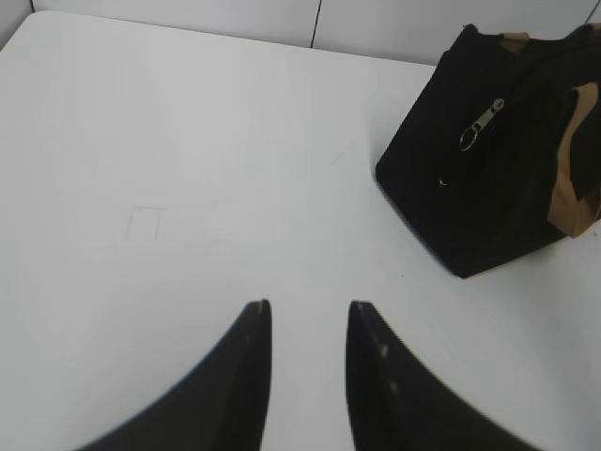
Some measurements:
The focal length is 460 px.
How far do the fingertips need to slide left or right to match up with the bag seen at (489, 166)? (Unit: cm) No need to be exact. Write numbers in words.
Right fifteen centimetres
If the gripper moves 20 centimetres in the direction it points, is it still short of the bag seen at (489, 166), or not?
Yes
